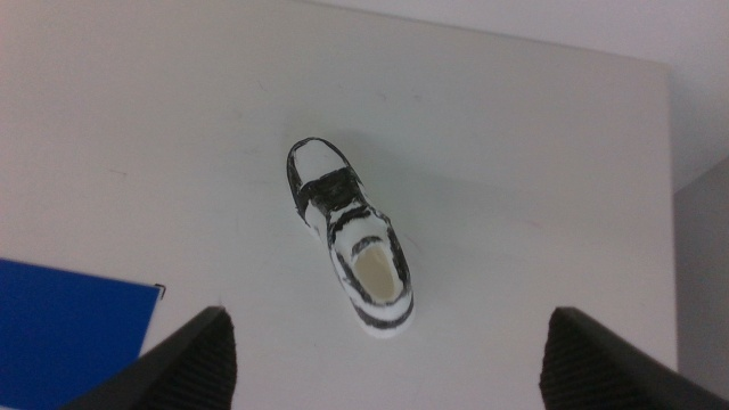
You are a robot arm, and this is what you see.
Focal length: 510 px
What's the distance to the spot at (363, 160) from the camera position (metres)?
0.450 m
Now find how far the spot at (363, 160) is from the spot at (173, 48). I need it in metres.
0.211 m
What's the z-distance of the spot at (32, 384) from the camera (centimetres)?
37.0 cm
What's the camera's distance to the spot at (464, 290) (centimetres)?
41.1 cm
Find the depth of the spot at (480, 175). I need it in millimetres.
449 mm
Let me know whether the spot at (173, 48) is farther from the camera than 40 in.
no
